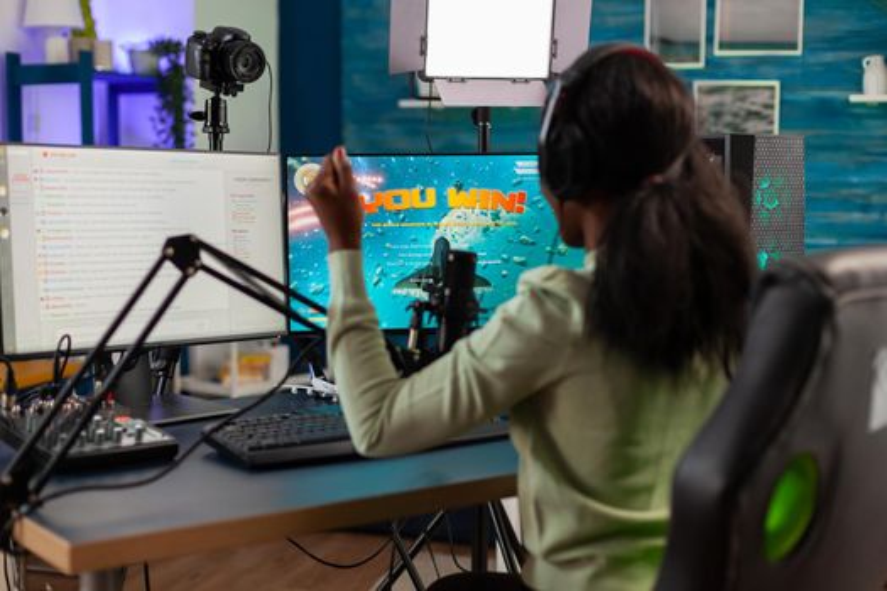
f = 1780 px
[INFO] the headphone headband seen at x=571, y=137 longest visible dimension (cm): 20.5
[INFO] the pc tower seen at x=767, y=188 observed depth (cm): 332.6
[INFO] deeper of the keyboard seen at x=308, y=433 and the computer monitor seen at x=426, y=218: computer monitor
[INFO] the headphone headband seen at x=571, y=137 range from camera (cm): 234.7
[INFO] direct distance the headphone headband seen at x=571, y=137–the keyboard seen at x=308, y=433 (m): 0.640
